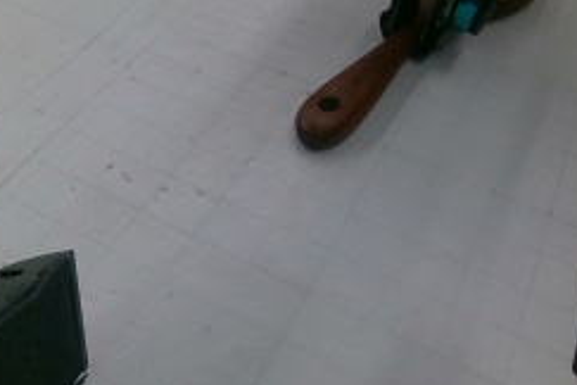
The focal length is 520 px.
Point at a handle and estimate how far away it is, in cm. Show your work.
Location: (338, 105)
Edge pixels: (347, 68), (377, 98)
Span in the image = √((377 - 347)² + (98 - 68)²) = 42 px
True span ≈ 1.9 cm
Depth = focal length × true span / span in the image = 520 × 1.9 / 42 = 23.5 cm
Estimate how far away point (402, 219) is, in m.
0.203
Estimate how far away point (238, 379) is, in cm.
16.5
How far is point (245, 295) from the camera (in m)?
0.181
